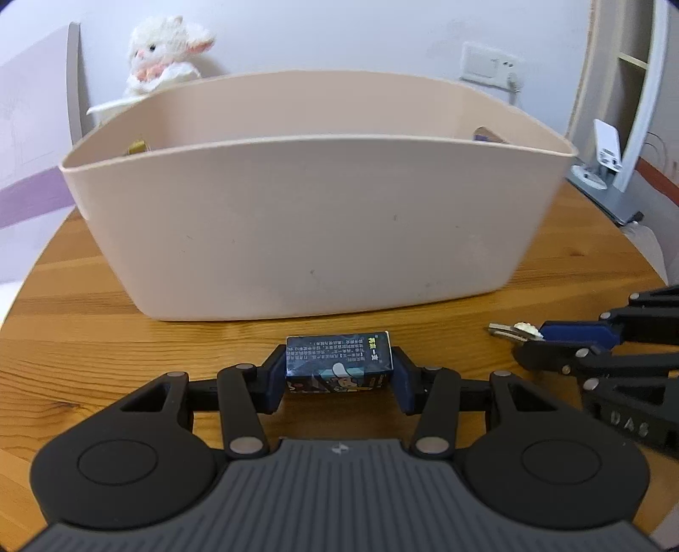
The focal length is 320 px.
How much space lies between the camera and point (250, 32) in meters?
0.43

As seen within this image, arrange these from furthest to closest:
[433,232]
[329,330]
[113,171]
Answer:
[329,330], [433,232], [113,171]

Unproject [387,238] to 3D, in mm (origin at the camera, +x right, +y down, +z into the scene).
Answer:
(22, -18, 144)

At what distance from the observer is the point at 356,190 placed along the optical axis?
121 mm

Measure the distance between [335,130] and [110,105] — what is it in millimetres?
323

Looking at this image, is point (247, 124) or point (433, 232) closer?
point (433, 232)

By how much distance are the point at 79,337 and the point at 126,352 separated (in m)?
0.05

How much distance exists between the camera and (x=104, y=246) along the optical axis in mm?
130

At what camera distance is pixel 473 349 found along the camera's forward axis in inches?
7.21

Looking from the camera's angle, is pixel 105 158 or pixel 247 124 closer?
pixel 105 158

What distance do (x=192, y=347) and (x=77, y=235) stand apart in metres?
0.23

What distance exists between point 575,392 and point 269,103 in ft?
1.12

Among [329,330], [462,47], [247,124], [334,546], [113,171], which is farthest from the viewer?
[462,47]

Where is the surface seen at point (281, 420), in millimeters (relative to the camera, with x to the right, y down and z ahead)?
(-29, 73, 149)

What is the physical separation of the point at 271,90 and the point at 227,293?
20.4 centimetres

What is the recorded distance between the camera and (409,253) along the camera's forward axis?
0.15 metres

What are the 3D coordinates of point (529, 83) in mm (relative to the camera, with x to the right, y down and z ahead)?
(461, -471, 554)

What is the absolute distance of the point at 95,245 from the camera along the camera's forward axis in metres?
0.24

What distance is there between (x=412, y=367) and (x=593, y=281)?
0.824ft

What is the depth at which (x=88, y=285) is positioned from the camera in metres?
0.21

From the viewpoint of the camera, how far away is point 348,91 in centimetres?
26.5

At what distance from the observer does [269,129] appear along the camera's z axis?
277mm
